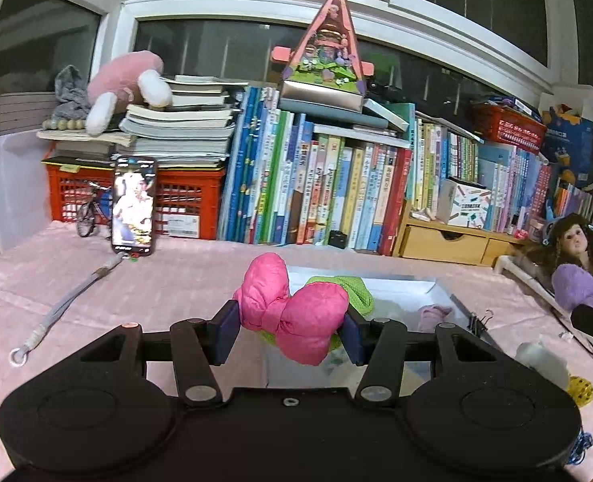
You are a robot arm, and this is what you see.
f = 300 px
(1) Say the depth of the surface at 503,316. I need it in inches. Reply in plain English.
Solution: The camera sees the surface at 503,316 at a depth of 16.9 in.
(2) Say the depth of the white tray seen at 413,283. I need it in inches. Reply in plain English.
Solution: The camera sees the white tray seen at 413,283 at a depth of 18.3 in.
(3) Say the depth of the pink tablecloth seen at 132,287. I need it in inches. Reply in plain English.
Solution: The camera sees the pink tablecloth seen at 132,287 at a depth of 14.3 in.
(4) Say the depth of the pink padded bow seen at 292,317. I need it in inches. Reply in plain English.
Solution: The camera sees the pink padded bow seen at 292,317 at a depth of 5.1 in.
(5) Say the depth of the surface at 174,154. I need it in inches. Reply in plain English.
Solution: The camera sees the surface at 174,154 at a depth of 17.9 in.
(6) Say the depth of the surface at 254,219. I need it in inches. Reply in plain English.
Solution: The camera sees the surface at 254,219 at a depth of 22.1 in.
